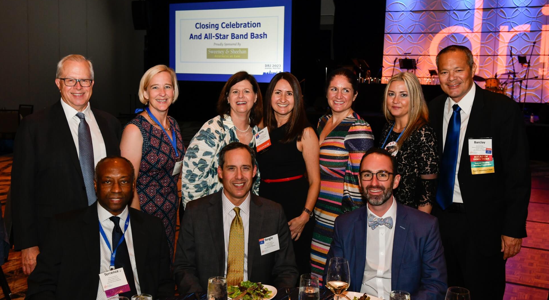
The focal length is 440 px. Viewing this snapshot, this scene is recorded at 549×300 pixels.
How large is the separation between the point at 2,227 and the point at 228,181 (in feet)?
4.69

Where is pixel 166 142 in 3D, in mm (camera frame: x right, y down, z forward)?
(-700, -51, 2865)

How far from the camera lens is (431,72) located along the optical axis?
44.3ft

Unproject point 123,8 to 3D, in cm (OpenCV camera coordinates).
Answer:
(-574, -540, 1694)

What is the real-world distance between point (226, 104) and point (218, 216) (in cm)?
100

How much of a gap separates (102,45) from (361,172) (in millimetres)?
15393

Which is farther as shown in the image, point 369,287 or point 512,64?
point 512,64

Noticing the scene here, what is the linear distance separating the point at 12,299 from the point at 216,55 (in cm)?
856

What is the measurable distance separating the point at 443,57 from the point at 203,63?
928 centimetres

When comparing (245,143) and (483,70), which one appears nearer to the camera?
(245,143)

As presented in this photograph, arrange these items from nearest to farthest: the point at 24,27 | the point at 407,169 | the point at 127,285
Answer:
1. the point at 127,285
2. the point at 407,169
3. the point at 24,27

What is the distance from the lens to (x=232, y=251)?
2.38 m

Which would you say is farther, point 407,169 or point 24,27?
point 24,27

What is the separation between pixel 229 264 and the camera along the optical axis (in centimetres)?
237

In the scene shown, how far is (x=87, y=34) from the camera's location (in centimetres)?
1495

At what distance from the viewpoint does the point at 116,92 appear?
17.0 meters

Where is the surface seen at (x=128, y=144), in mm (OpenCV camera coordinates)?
(-892, -33, 2722)

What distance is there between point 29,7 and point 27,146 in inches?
466

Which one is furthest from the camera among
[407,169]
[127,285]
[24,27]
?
[24,27]

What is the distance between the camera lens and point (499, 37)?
45.2ft

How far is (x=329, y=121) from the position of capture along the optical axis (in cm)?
331

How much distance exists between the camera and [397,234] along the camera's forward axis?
227 centimetres

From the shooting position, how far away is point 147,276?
2.24 meters
